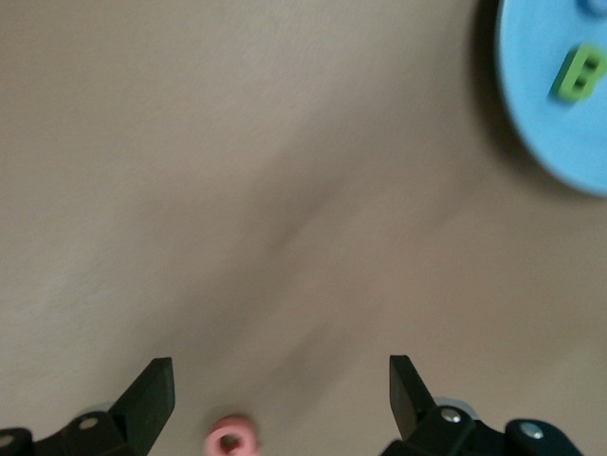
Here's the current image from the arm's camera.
Query: Of the two upright gridlines in a rule-of-thirds overlay, which one, left or right, is closer to the small green hooked lowercase letter at pixel <584, 66>?
Result: right
Query: To centre the small green hooked lowercase letter at pixel <584, 66> in the photo, should the camera be panned left or right?
Result: right
